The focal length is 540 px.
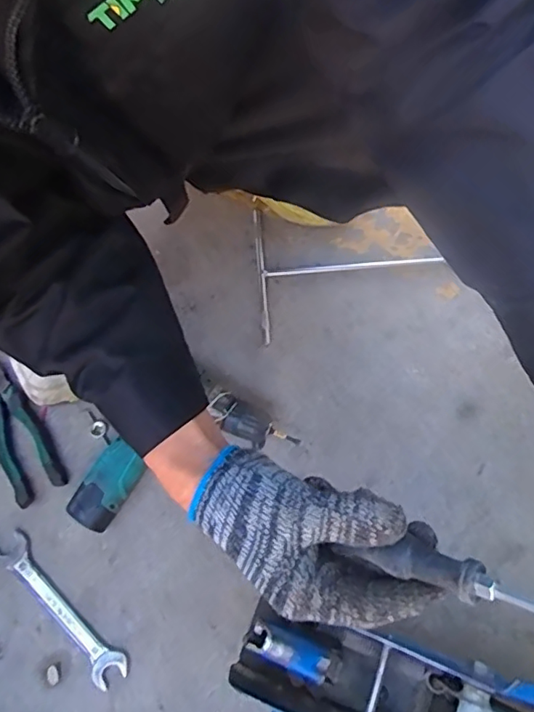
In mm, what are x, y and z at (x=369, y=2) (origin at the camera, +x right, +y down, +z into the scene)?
(48, -164, 236)

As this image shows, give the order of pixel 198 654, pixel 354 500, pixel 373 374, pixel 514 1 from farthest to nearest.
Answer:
pixel 373 374, pixel 198 654, pixel 354 500, pixel 514 1

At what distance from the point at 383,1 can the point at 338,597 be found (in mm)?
310

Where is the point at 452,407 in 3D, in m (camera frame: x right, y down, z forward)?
(0.219, 0.060, 0.633)

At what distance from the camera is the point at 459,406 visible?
0.63 meters

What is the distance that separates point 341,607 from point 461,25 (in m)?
0.31

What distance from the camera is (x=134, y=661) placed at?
562 mm

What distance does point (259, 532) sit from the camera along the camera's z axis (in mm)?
319

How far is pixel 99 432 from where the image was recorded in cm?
64.9

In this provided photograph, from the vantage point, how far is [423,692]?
1.599 ft

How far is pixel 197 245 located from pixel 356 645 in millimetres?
482

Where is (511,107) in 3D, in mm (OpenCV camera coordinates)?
(120, -121, 251)

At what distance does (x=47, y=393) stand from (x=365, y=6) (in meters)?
0.53

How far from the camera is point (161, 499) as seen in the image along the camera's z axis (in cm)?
63.3

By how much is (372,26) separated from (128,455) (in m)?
0.47

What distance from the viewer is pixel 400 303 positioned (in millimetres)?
677

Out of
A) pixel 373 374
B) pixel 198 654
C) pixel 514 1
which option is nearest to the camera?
pixel 514 1

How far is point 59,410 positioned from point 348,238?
42.5cm

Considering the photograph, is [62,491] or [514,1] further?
[62,491]

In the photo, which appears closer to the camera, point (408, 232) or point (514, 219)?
point (514, 219)

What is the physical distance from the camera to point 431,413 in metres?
0.63

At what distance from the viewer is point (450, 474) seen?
60.4 centimetres
